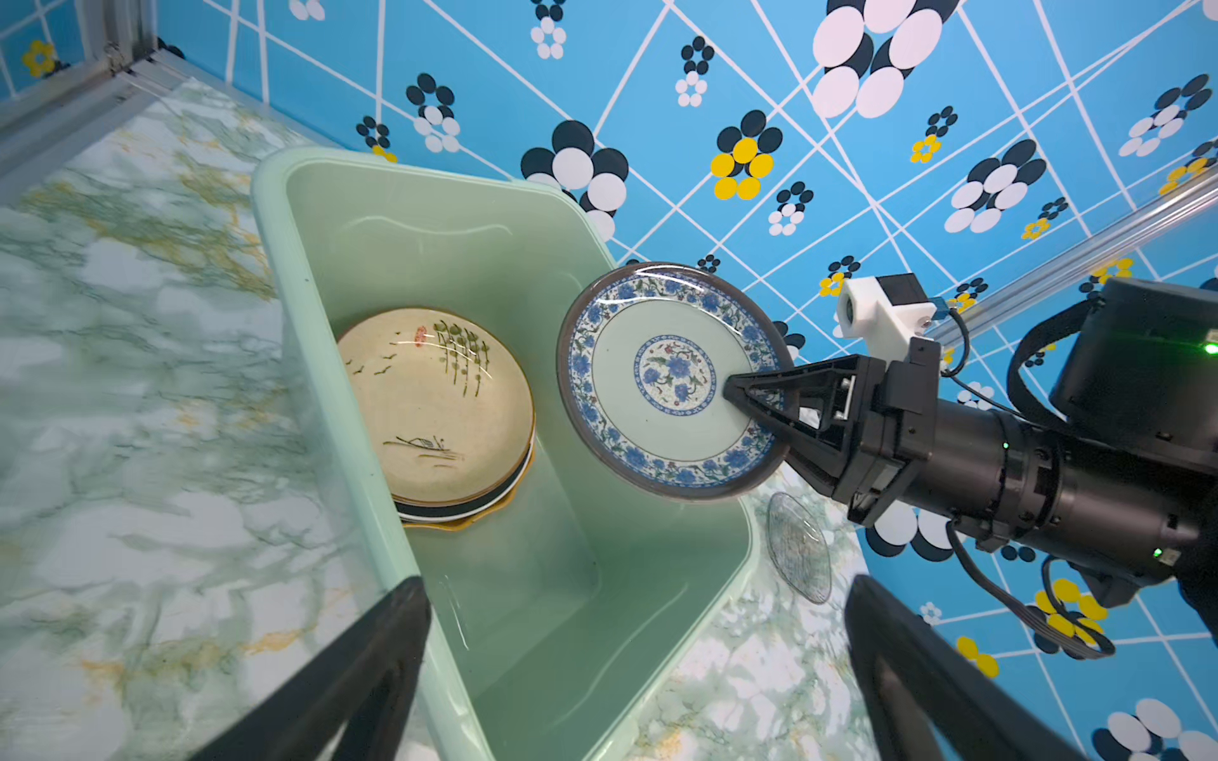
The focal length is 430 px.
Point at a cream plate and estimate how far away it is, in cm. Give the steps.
Position in the image: (436, 401)
Edge pixels: (412, 307), (485, 514)
Size in pixels = √((485 − 412)² + (514 − 307)²) = 219 px
Physical size ≈ 19.6 cm
Depth = focal length × physical size ÷ size in pixels = 430 × 19.6 ÷ 219 = 38.5 cm
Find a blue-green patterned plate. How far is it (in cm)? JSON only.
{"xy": [658, 382], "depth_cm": 27.2}
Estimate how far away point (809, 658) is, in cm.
58.9
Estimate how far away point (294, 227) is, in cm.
23.1
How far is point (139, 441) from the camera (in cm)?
29.0
